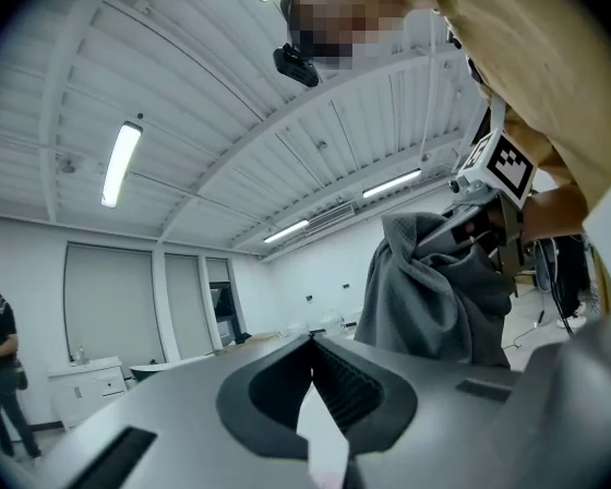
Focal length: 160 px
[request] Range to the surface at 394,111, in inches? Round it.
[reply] ~68 inches
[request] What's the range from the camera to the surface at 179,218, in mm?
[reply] ~2266 millimeters
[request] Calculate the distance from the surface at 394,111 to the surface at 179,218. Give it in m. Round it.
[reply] ~3.49 meters
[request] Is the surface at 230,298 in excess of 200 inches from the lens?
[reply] No
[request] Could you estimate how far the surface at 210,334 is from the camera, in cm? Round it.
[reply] ~290 centimeters
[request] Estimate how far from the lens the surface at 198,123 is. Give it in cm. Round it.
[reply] ~131 centimeters
